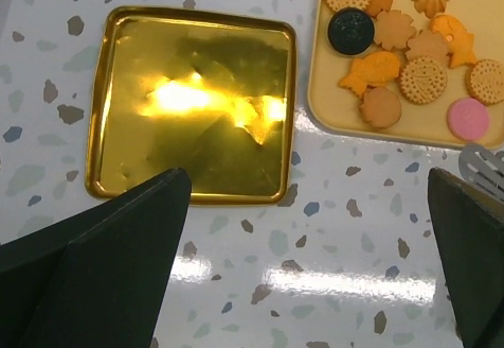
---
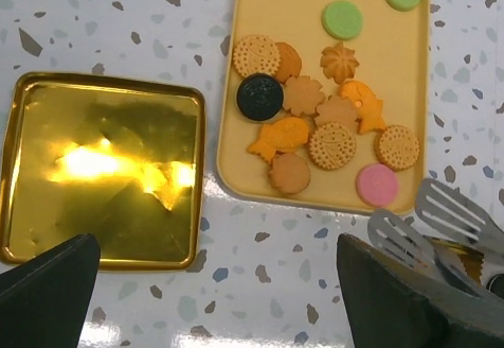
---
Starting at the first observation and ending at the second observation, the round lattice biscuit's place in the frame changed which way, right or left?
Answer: left
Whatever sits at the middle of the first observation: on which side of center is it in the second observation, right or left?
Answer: left
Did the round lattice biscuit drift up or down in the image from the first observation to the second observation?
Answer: down
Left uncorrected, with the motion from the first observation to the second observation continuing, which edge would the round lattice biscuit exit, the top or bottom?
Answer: bottom
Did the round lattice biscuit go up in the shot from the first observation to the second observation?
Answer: no
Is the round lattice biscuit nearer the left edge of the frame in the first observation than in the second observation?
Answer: no
